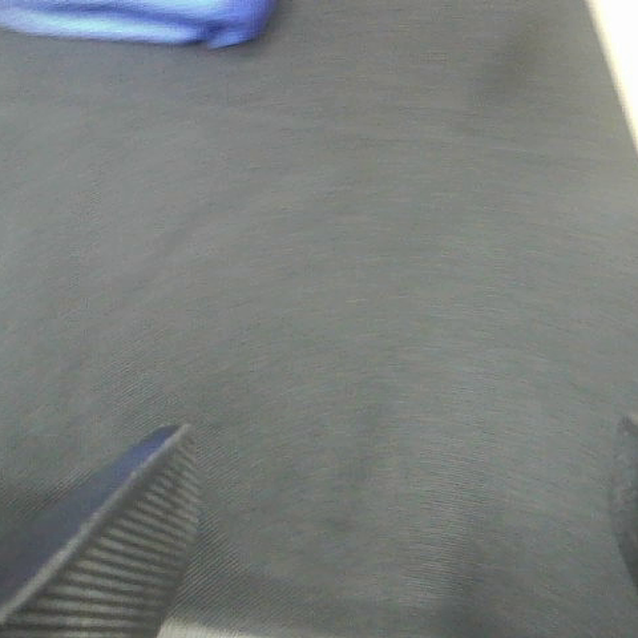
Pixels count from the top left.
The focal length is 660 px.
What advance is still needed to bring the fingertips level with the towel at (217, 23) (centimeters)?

Looks like 38 centimeters.

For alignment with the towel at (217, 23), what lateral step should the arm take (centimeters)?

11 centimeters to the left, approximately.

